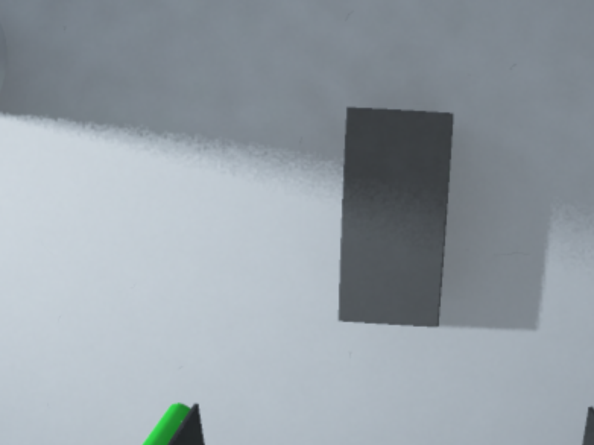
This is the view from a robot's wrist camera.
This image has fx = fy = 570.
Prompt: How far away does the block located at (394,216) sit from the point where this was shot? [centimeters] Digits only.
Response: 27.3

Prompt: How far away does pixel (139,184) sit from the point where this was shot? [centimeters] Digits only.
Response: 34.7

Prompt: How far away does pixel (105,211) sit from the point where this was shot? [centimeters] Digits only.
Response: 35.5

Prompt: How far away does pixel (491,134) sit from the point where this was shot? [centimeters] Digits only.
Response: 29.9

